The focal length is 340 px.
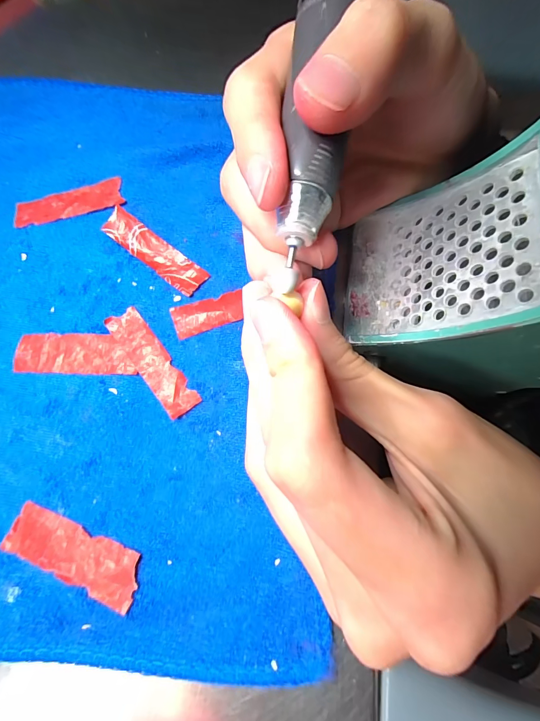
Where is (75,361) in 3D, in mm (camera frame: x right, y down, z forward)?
(-92, 0, 164)

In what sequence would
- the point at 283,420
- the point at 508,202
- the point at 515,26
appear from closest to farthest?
the point at 283,420, the point at 508,202, the point at 515,26

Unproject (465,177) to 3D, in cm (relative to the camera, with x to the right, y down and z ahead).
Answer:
(8.3, -7.9, 14.2)

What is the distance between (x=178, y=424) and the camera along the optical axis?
156 millimetres

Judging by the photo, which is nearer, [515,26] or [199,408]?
[199,408]

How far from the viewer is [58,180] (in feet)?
0.611

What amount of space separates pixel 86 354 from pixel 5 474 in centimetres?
6.0

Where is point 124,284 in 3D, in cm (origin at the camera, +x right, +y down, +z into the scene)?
(-7.4, -3.9, 17.3)

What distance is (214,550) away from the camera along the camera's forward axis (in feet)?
0.472

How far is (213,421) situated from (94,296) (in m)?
0.088

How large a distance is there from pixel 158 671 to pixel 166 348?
12.5 centimetres

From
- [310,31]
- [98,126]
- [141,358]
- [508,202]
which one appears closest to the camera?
[310,31]

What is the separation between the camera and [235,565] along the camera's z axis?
14.2 cm

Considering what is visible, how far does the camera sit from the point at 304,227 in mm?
99

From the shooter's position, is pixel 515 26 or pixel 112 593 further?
pixel 515 26

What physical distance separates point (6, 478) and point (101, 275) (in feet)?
0.332

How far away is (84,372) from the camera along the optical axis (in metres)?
0.163

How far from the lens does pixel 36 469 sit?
153 mm

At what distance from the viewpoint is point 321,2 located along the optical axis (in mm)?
98

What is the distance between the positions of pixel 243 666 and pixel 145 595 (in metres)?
0.045

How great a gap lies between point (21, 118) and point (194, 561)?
261 mm

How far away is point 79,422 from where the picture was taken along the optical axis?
0.517 ft

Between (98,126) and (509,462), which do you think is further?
(98,126)
